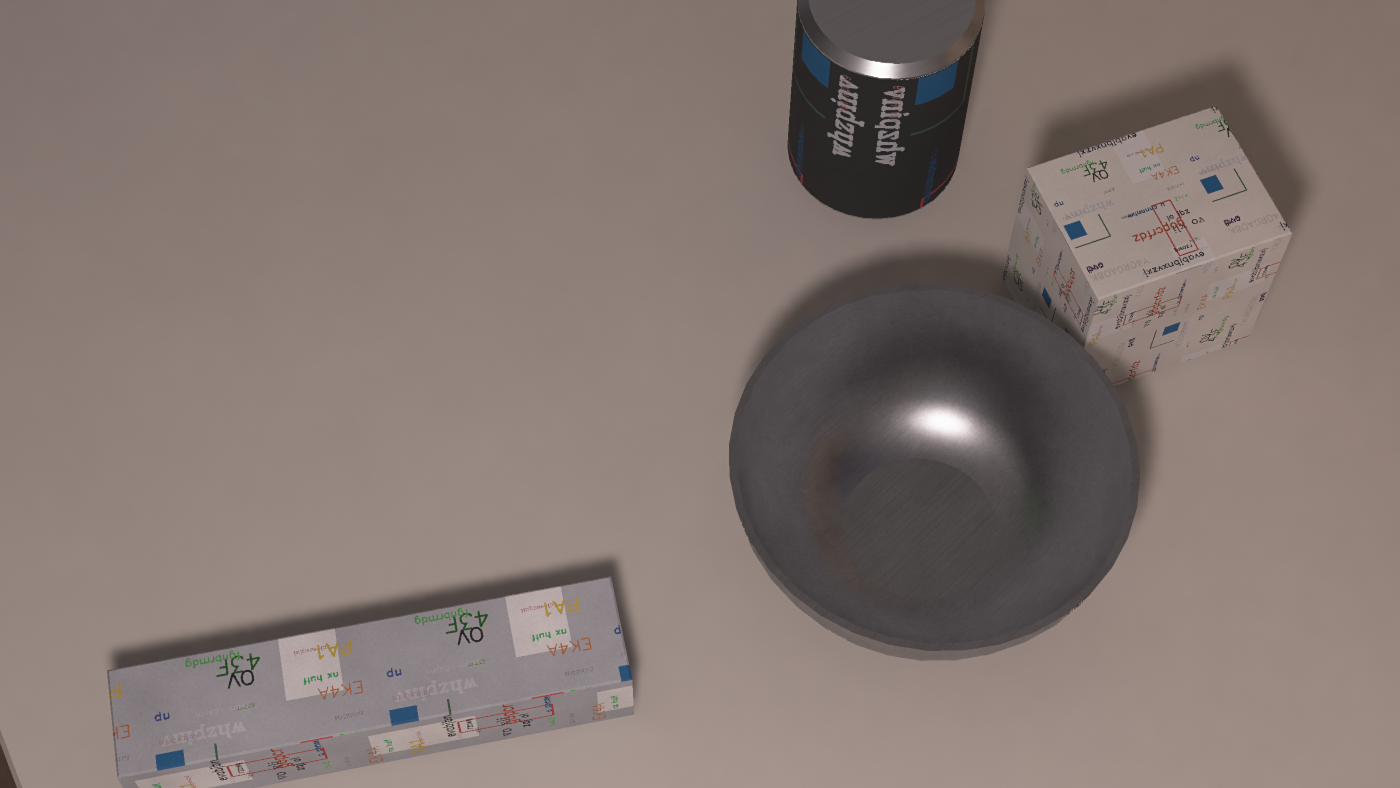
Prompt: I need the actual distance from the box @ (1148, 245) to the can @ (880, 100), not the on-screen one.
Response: About 11.9cm apart.

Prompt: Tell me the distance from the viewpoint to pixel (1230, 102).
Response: Approximately 105.3cm.

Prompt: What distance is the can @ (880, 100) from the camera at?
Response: Looks like 94.2cm.

